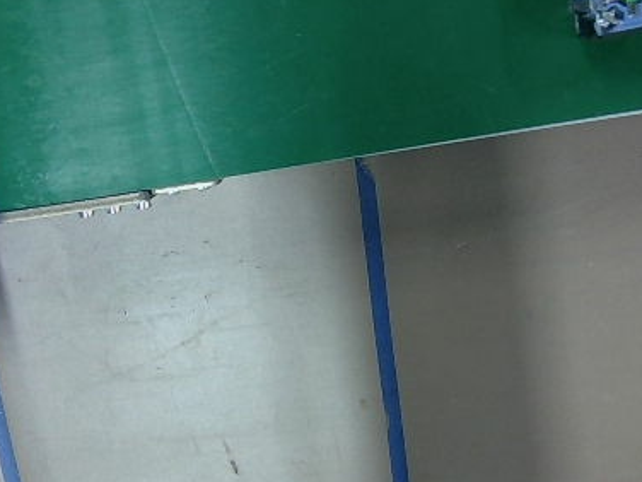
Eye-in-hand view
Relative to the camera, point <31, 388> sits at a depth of 48 cm.
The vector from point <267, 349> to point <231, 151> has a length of 14 cm.
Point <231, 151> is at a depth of 38 cm.
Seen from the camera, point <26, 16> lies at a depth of 37 cm.
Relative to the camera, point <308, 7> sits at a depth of 37 cm.
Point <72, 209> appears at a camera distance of 38 cm.
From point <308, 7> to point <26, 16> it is 13 cm.
